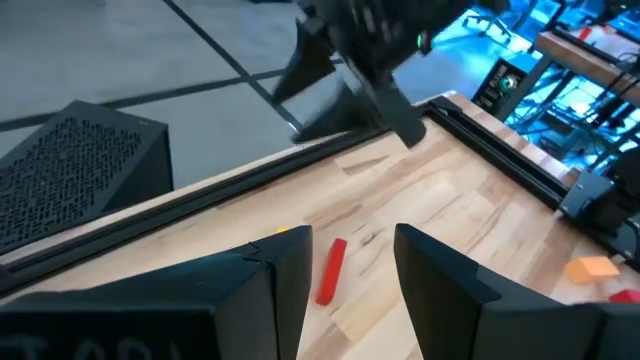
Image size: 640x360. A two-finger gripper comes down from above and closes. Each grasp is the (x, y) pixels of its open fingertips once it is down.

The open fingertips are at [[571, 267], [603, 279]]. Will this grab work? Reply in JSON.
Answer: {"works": false, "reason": "too_narrow"}

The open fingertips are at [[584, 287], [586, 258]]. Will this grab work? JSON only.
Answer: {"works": true}

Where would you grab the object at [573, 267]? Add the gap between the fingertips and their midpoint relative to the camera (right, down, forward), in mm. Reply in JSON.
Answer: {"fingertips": [[568, 253], [601, 295]], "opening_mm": 68, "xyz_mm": [393, 136, 482]}

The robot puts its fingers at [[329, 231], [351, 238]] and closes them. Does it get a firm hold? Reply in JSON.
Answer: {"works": false, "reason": "misses"}

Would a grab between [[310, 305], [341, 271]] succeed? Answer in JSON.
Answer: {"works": false, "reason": "finger_hits_object"}

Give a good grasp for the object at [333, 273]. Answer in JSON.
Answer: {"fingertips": [[315, 266], [346, 277]]}

